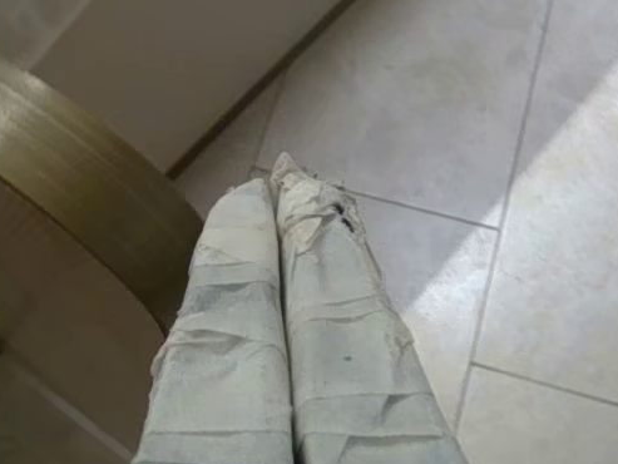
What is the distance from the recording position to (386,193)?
3.621 ft

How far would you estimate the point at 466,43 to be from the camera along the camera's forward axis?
120.9 centimetres

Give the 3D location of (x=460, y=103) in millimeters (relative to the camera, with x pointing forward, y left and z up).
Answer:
(1166, -208, 180)

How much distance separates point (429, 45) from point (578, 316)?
44.3 cm

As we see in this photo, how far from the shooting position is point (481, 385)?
3.245 ft

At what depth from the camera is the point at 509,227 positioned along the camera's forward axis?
108.2 centimetres

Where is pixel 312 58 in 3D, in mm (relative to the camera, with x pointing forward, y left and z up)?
(1184, -2, 251)

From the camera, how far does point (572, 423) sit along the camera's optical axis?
97.0cm

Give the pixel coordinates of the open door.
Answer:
[5,167]

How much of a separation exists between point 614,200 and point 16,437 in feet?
2.67

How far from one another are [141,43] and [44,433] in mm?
479

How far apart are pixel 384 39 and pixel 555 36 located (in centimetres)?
24.3

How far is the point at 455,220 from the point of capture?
3.575 ft

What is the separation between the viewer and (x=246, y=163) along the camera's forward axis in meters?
1.09

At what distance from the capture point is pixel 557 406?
0.98m
